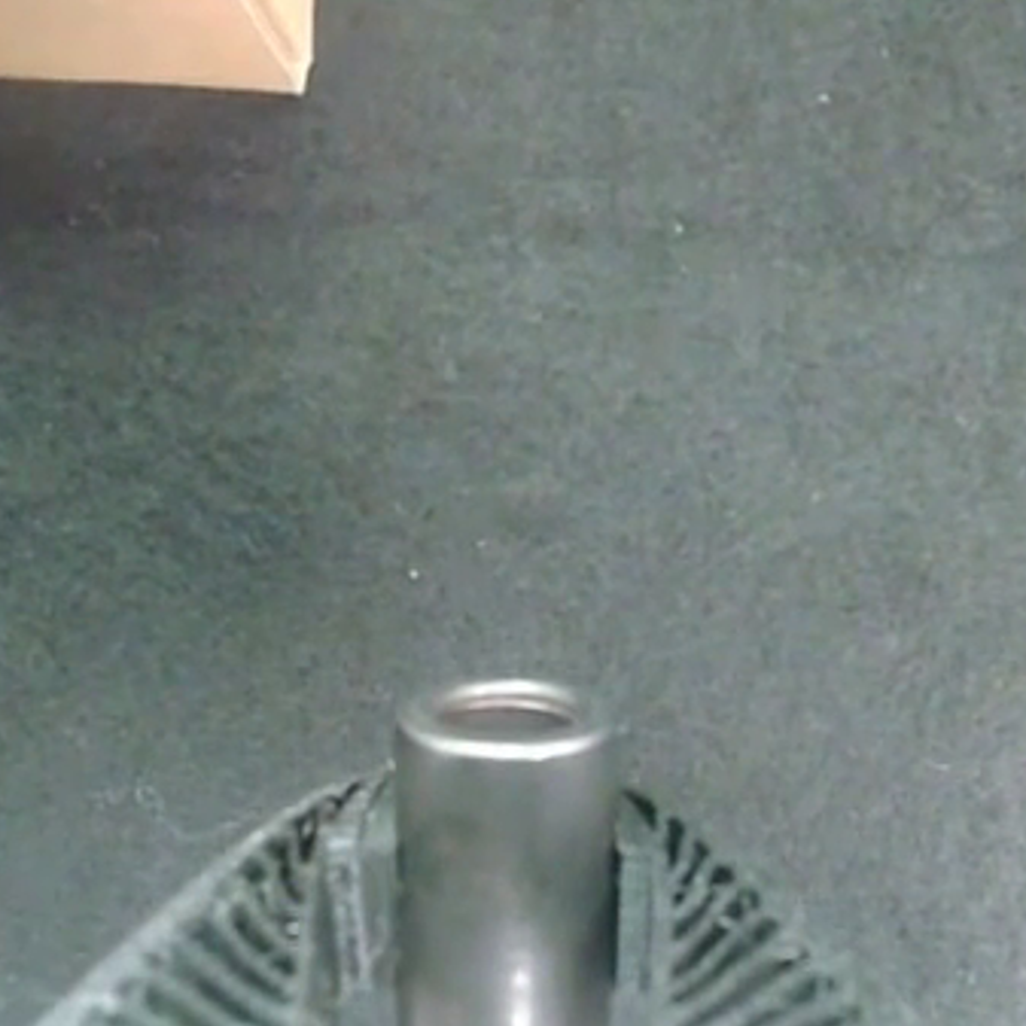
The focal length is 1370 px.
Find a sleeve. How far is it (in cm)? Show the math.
Position in the image: (503, 887)
Opposite edges: (397, 913), (616, 913)
Size in pixels = 616 − 397 = 219 px
Actual size ≈ 1.9 cm
Distance = focal length × actual size ÷ size in pixels = 1370 × 1.9 ÷ 219 = 11.9 cm
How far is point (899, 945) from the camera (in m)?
0.198
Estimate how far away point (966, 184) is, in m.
0.198
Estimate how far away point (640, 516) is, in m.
0.199
